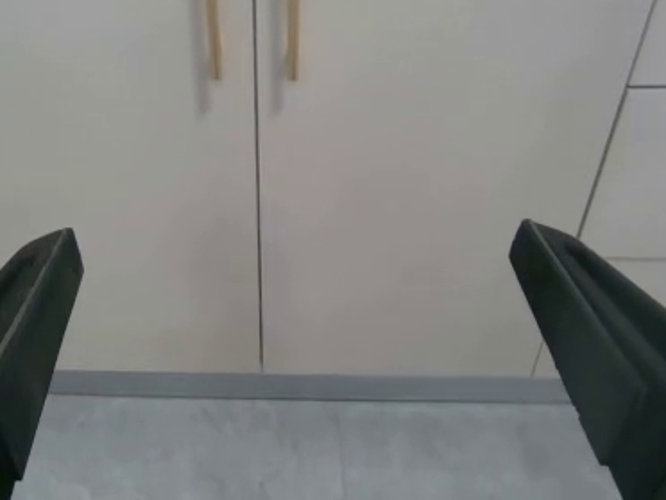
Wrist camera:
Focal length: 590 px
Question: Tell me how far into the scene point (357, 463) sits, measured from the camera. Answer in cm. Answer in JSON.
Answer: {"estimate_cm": 89.9}

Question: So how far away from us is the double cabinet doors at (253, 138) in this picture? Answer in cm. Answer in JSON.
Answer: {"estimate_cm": 68.1}

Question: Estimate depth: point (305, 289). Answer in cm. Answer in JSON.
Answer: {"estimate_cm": 80.5}

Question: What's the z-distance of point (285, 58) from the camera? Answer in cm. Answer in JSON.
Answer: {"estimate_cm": 63.3}

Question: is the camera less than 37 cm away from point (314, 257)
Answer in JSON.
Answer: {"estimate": false}

